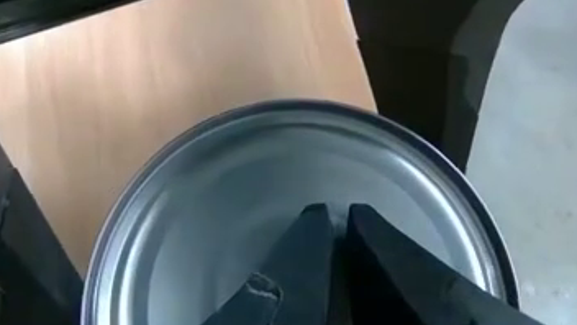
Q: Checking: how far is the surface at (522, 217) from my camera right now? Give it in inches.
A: 45.9 inches
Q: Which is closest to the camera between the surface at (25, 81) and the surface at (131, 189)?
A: the surface at (131, 189)
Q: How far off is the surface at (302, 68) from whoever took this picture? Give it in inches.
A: 6.6 inches
